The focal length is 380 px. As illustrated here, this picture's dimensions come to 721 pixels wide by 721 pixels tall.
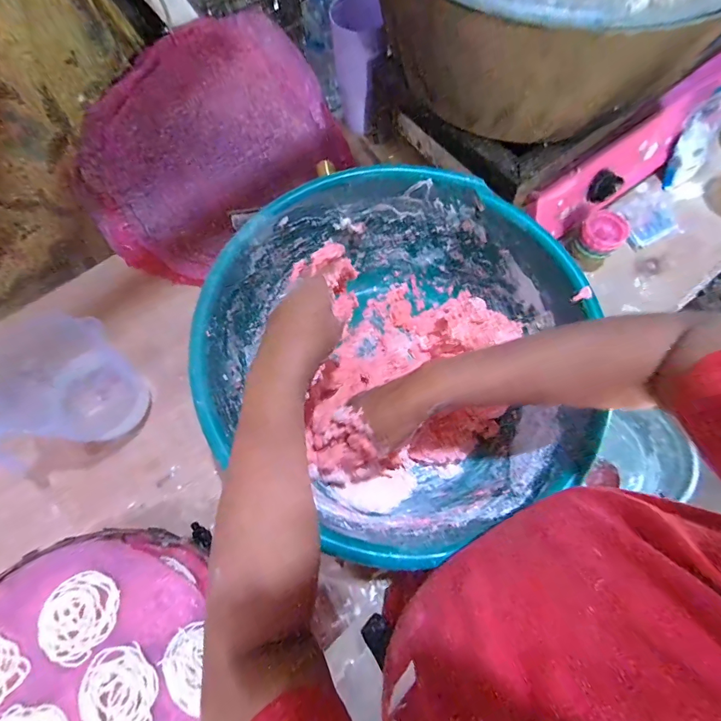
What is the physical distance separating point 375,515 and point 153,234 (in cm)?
57.0

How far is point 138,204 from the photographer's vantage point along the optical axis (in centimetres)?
61.8

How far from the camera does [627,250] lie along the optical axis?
62.7cm

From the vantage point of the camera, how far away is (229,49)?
59.4cm

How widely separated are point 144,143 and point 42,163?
13.8cm

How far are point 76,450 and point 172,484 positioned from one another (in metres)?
0.141

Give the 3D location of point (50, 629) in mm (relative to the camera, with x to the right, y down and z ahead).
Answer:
(-312, 271, 379)

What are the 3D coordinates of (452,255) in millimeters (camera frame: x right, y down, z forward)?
(134, -154, 552)

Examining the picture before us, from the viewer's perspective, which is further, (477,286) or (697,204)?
(697,204)

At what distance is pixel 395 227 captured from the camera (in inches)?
21.44

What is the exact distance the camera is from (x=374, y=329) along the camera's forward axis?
582mm

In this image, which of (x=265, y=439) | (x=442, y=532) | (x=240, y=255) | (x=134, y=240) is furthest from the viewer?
(x=134, y=240)

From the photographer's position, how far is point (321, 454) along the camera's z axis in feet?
1.470

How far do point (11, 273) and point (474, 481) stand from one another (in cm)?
77.5

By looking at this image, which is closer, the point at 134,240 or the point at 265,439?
the point at 265,439

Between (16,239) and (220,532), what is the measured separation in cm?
60.6

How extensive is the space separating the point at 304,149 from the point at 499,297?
47.1 centimetres

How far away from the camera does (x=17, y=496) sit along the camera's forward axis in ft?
1.626

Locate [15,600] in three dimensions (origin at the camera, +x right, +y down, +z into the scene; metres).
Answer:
(-0.360, 0.250, 0.394)

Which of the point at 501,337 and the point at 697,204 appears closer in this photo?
the point at 501,337

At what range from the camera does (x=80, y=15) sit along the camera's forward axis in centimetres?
45.2

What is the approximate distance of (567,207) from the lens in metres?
0.586

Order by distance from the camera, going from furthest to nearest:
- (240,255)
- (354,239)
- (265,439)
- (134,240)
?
(134,240), (354,239), (240,255), (265,439)
